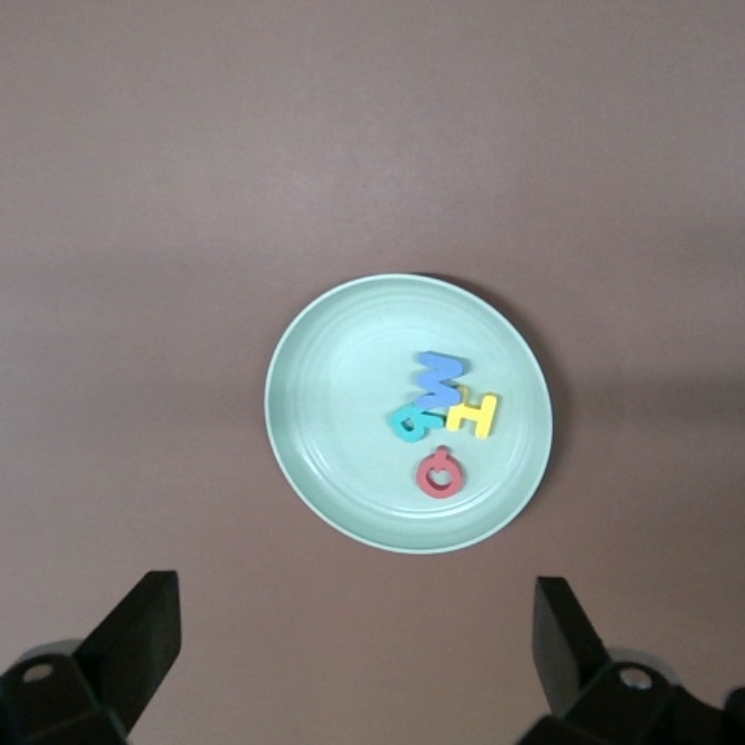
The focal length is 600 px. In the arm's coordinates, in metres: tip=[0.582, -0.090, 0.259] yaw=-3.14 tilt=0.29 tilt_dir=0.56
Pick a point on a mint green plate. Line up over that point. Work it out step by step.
Mint green plate: at (345, 371)
Going straight down, the gripper lands at: (475, 380)
Gap right in the image ≈ -0.093 m
Gap up in the image ≈ 0.002 m
Image right, in the arm's axes = (cos(yaw), sin(yaw)) = (cos(-3.14), sin(-3.14)) = (-1.000, -0.002)
Image up, in the arm's axes = (-sin(yaw), cos(yaw)) = (0.002, -1.000)
Move = gap right * image right + gap up * image up = -0.093 * (-1.000, -0.002) + 0.002 * (0.002, -1.000) = (0.093, -0.002) m
Target = tip + move = (0.582, -0.090) + (0.093, -0.002) = (0.675, -0.092) m
Distance to move = sqrt(0.093^2 + (-0.002)^2) = 0.093 m
Lined up to begin with (within 0.02 m)? 0.093 >= 0.02, so no
